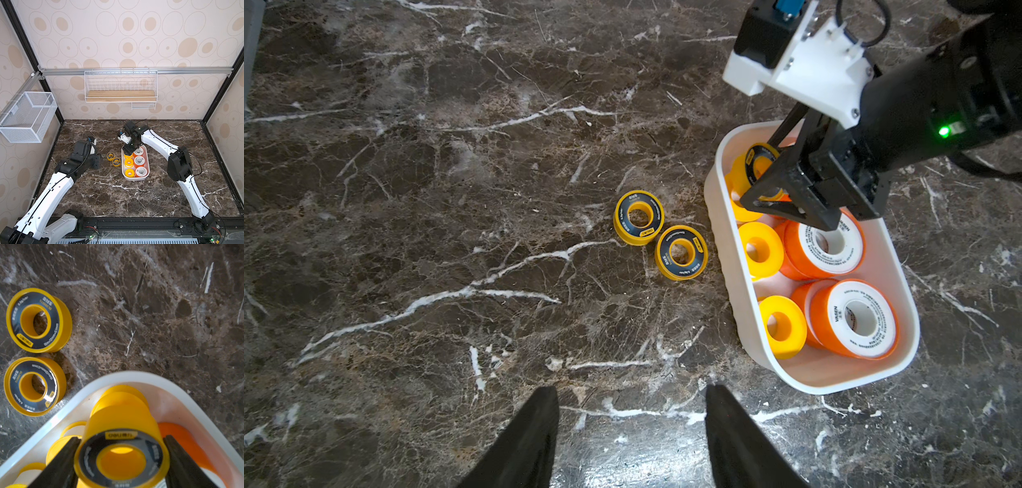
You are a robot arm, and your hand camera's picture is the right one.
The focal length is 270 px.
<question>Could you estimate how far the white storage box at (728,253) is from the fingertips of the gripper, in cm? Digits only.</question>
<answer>20.9</answer>
